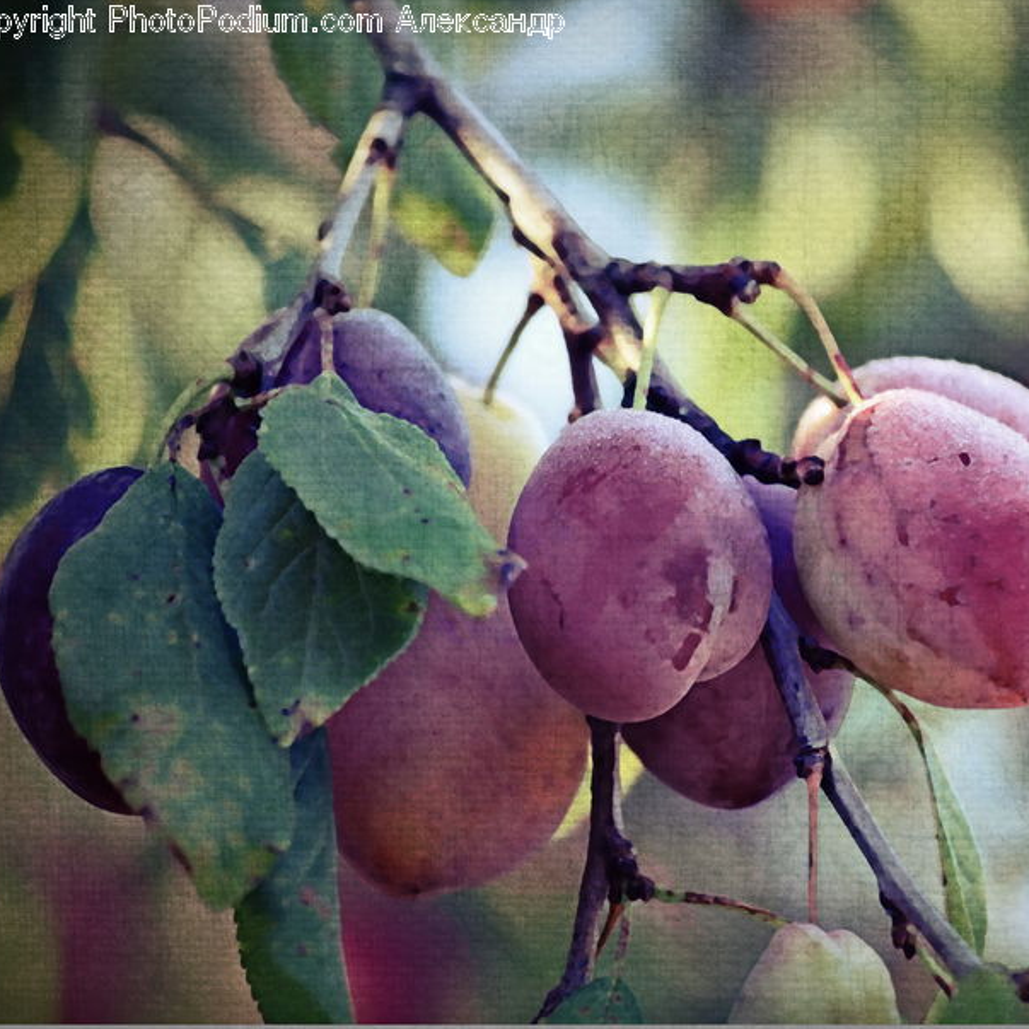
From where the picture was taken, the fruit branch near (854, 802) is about 29 cm away.
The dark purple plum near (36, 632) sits 28 cm from the camera.
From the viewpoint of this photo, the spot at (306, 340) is 30 cm away.
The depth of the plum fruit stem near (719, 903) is 30 cm.
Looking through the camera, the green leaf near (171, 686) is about 27 cm away.
